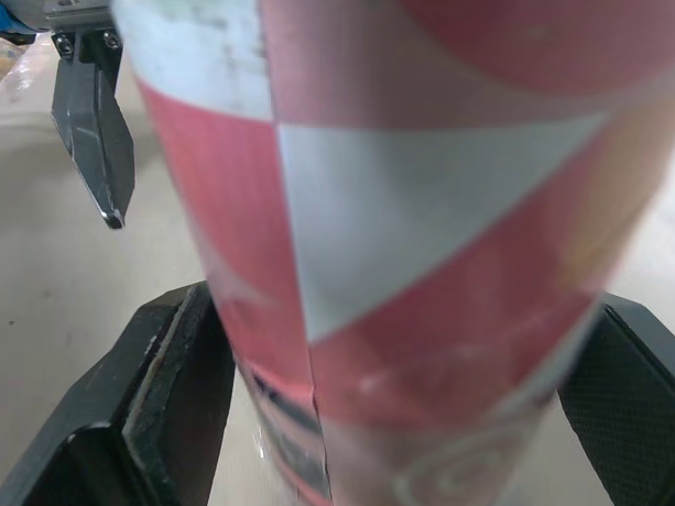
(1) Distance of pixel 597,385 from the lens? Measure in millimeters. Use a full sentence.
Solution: The depth of pixel 597,385 is 72 millimeters.
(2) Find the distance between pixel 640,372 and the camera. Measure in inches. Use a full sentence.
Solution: The depth of pixel 640,372 is 2.5 inches.
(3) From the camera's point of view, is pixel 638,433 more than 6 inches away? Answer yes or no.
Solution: no
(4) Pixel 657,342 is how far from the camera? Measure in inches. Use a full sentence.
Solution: The distance between the lens and pixel 657,342 is 2.5 inches.
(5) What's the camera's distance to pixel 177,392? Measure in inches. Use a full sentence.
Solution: The distance from the camera to pixel 177,392 is 2.4 inches.
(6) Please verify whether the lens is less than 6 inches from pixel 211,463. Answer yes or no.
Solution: yes
